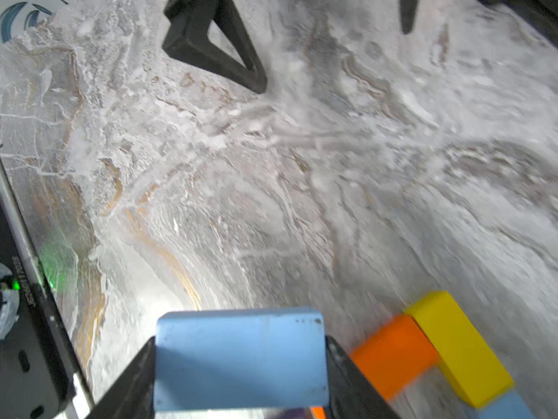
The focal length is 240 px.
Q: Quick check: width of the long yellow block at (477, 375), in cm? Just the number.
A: 3.3
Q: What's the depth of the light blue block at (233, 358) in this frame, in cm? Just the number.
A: 8.5
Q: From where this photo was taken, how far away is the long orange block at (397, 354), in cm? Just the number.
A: 16.4
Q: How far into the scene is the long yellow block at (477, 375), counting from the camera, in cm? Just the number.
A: 15.8
